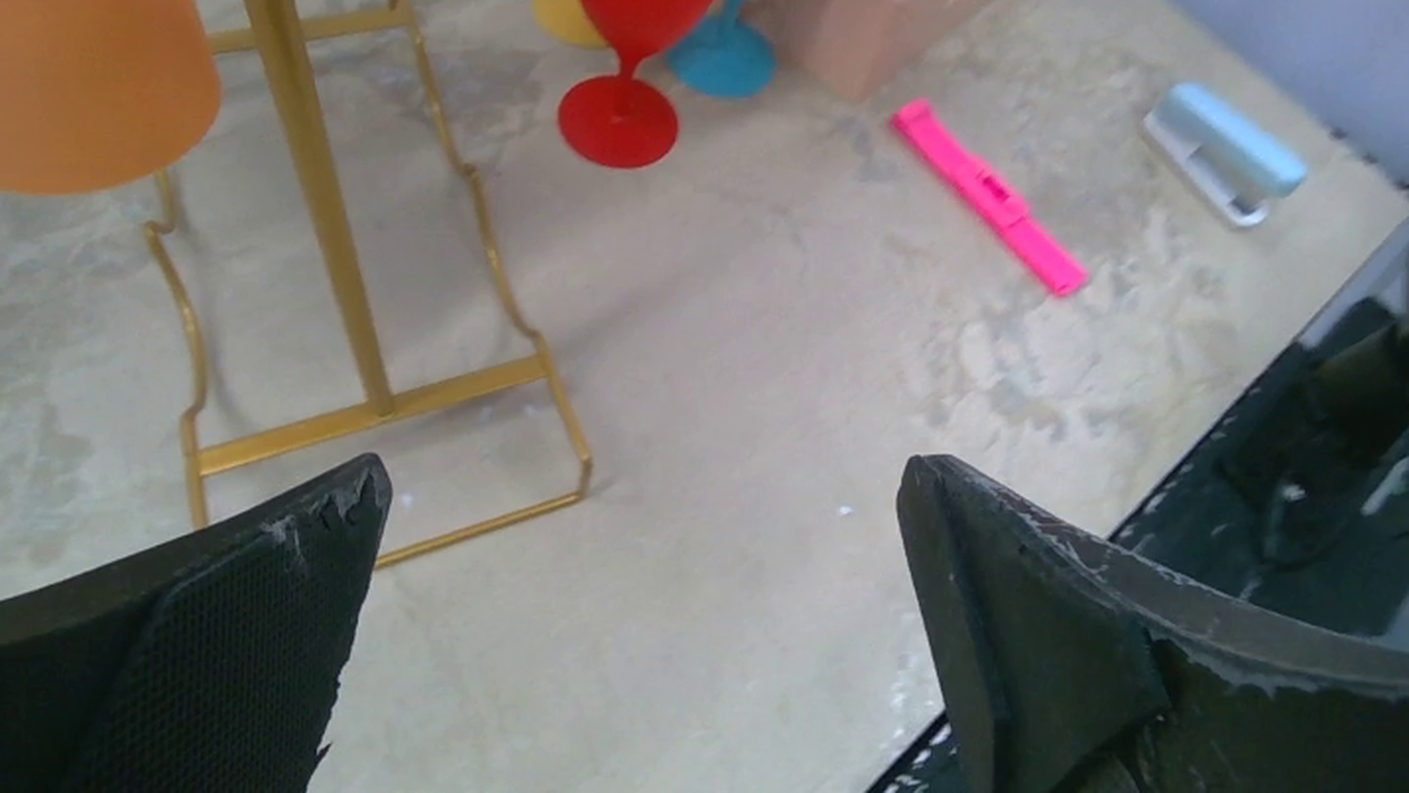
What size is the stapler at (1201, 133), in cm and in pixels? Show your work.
True span ≈ 9.8 cm
Endpoints: (1162, 98), (1272, 197)
Span in pixels = √((1272 - 1162)² + (197 - 98)²) = 148 px
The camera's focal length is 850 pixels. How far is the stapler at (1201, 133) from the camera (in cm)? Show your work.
Depth = focal length × true span / span in pixels = 850 × 9.8 / 148 = 56.3 cm
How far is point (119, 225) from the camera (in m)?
0.429
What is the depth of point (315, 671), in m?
0.120
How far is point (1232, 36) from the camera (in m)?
0.706
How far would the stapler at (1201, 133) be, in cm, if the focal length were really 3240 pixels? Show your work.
Depth = focal length × true span / span in pixels = 3240 × 9.8 / 148 = 214.5 cm
